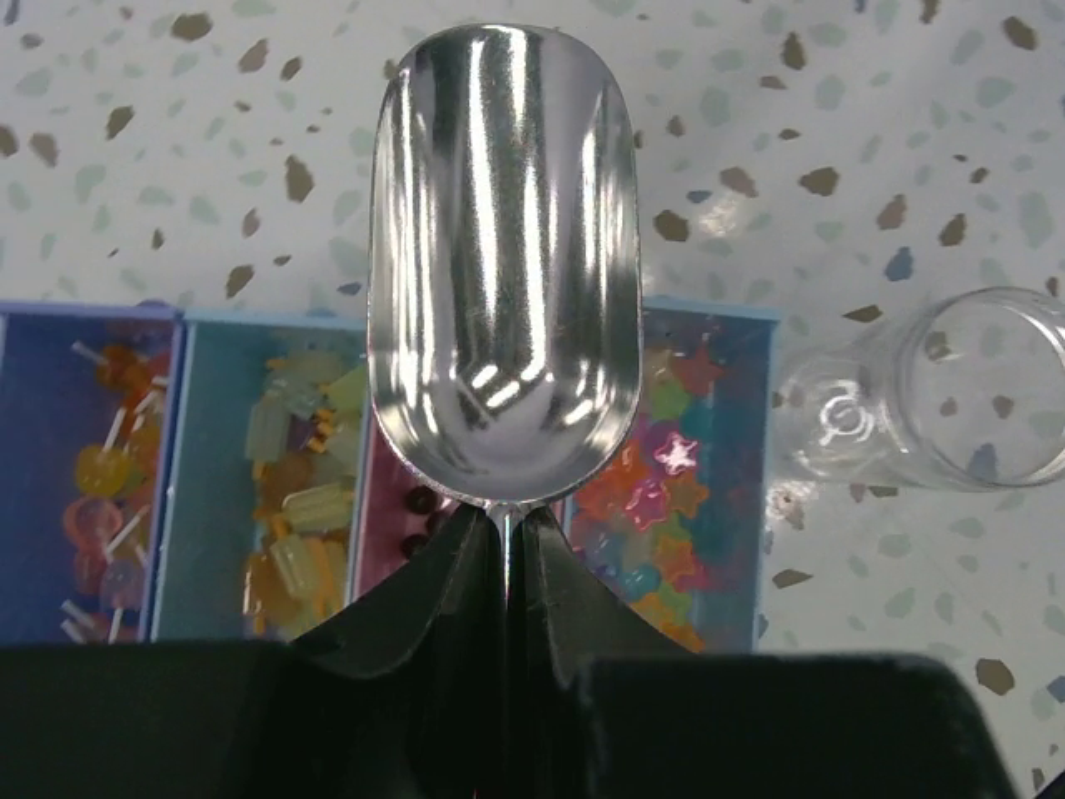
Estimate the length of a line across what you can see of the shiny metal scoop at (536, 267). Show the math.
True span ≈ 5.5 cm
Endpoints: (373, 267), (638, 267)
Span in the image = 638 - 373 = 265 px
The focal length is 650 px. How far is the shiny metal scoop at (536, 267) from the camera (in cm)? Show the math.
Depth = focal length × true span / span in the image = 650 × 5.5 / 265 = 13.5 cm
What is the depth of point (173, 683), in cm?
3.2
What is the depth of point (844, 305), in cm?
31.4
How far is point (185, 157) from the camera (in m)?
0.33
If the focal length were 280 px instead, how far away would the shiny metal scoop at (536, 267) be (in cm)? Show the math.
Depth = focal length × true span / span in the image = 280 × 5.5 / 265 = 5.8 cm
